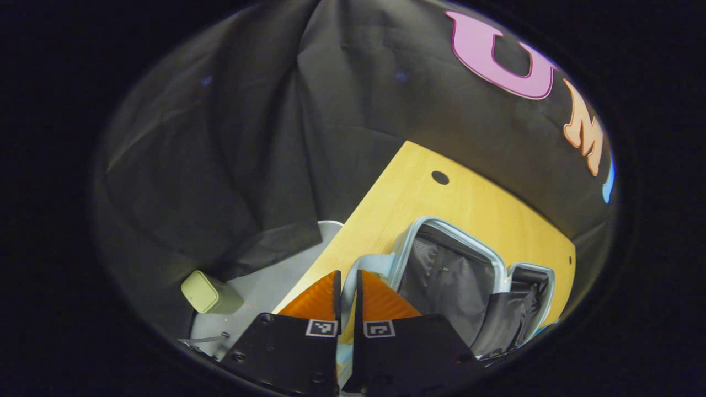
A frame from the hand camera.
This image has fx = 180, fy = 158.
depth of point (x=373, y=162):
62.1 cm.
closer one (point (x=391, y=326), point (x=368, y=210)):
Point (x=391, y=326).
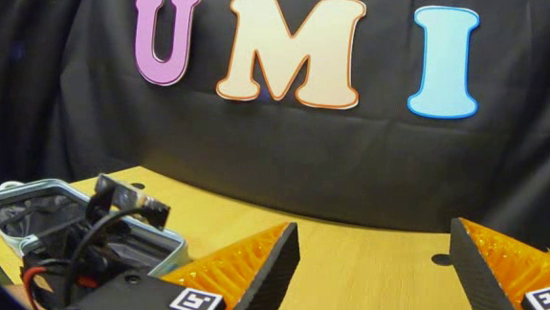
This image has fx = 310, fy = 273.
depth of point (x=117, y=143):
104.8 cm.
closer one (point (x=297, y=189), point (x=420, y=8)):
Point (x=420, y=8).
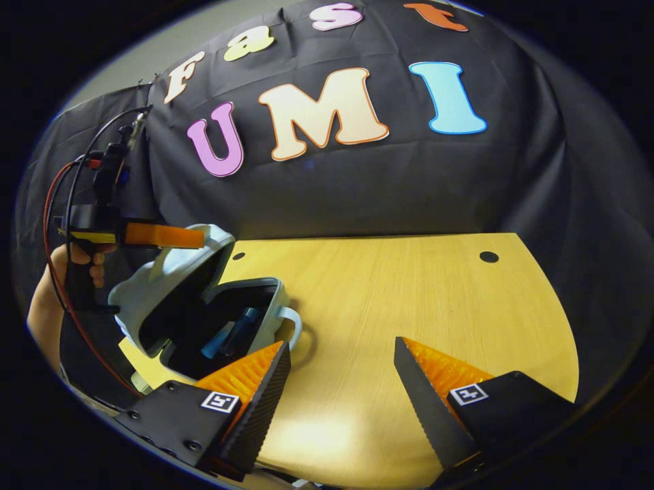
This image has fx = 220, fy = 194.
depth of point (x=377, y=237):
74.2 cm.
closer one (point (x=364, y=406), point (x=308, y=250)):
Point (x=364, y=406).
